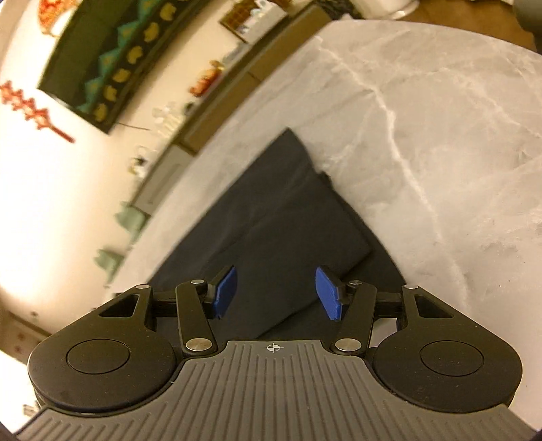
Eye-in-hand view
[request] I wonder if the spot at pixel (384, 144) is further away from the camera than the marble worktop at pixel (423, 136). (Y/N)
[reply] Y
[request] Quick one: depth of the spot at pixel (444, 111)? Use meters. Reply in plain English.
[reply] In this image, the depth of the spot at pixel (444, 111) is roughly 0.158 m.
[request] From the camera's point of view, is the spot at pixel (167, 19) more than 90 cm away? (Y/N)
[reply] Y
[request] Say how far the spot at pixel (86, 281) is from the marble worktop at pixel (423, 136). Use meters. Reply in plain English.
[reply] distance from the spot at pixel (86, 281) to the marble worktop at pixel (423, 136) is roughly 3.626 m
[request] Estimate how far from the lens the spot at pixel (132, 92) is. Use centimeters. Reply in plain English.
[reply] The spot at pixel (132, 92) sits 141.7 cm from the camera.
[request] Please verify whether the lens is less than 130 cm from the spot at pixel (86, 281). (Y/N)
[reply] N
